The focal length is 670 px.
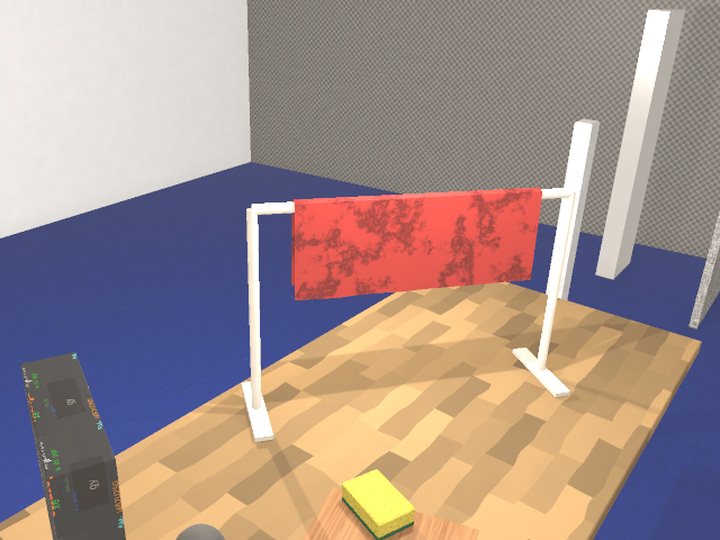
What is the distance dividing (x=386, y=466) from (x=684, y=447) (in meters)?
1.580

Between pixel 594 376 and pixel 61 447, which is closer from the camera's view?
pixel 61 447

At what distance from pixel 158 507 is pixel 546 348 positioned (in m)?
0.730

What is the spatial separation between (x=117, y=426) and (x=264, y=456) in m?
1.321

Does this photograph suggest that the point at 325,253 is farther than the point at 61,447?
Yes

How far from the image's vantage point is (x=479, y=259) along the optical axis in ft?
3.710

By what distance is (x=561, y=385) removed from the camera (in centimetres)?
123.6

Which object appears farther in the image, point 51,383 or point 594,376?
point 594,376

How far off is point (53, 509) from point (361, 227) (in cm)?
60.8

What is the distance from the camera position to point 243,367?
2.534 m

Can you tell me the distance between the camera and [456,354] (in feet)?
4.407

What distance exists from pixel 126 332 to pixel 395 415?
188.0 centimetres

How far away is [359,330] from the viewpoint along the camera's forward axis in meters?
1.420

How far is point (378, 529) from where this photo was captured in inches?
34.72

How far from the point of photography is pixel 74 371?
697 mm

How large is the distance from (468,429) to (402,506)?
25.3 centimetres

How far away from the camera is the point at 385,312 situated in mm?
1501

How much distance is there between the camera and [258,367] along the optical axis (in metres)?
1.097

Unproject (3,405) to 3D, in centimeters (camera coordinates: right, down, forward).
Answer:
(-119.0, 45.3, 225.5)

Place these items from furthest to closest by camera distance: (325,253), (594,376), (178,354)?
(178,354) > (594,376) > (325,253)

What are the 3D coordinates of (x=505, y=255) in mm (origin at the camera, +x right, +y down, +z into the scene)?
(247, -24, 1143)

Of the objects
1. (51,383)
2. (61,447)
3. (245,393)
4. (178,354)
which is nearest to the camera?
(61,447)

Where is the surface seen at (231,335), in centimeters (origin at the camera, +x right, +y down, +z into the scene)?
(-52.4, 26.8, 274.7)
